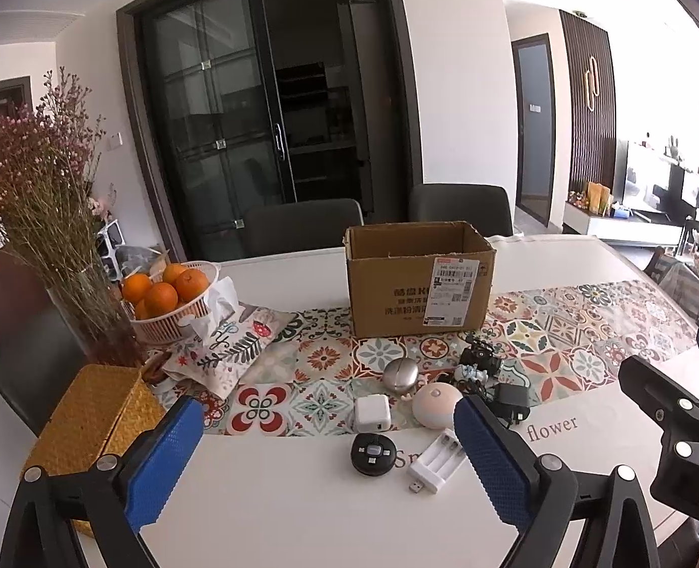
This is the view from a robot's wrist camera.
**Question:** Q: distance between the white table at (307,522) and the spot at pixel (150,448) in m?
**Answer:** 0.300 m

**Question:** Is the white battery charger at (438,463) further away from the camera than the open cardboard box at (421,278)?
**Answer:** no

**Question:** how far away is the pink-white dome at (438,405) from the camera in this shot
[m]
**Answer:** 0.365 m

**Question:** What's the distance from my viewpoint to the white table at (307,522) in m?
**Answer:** 0.270 m

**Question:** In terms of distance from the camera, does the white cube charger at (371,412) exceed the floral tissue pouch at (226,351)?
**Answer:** no

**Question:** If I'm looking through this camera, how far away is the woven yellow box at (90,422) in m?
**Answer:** 0.284 m

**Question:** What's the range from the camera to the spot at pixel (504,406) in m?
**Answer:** 0.354 m

